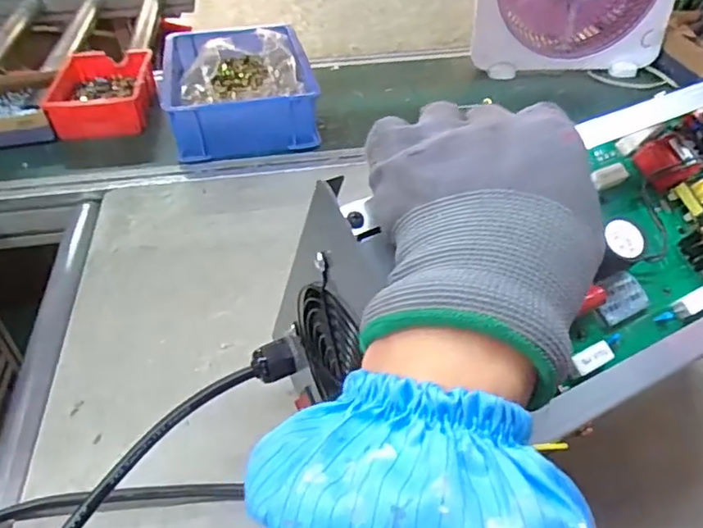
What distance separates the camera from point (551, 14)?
98.0cm

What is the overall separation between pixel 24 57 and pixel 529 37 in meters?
1.283

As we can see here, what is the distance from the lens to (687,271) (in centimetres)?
32.1

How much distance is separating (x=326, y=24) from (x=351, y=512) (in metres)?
1.268

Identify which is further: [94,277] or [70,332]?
[94,277]

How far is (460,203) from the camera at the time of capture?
0.668 feet

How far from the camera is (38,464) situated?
45.9cm

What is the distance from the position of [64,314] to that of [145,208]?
18.5cm

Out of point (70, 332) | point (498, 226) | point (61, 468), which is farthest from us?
point (70, 332)

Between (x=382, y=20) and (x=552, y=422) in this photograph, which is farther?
(x=382, y=20)

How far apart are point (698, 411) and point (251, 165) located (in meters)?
0.602

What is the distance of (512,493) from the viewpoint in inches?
5.62

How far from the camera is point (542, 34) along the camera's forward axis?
100.4 centimetres

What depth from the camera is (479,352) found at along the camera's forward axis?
174mm

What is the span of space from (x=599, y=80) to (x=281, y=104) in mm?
596

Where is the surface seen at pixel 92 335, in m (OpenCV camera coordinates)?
(-0.254, 0.070, 0.561)

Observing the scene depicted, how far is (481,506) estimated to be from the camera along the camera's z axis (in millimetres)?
142

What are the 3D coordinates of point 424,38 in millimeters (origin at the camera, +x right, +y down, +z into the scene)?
(147, -454, 1150)

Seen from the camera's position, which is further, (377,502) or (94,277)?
(94,277)

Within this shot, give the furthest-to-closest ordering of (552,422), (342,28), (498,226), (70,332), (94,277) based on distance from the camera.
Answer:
(342,28)
(94,277)
(70,332)
(552,422)
(498,226)

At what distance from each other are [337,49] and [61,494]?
0.989 metres

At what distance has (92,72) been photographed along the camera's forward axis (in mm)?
973

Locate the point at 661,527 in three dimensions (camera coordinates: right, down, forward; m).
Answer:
(0.224, 0.190, 0.413)
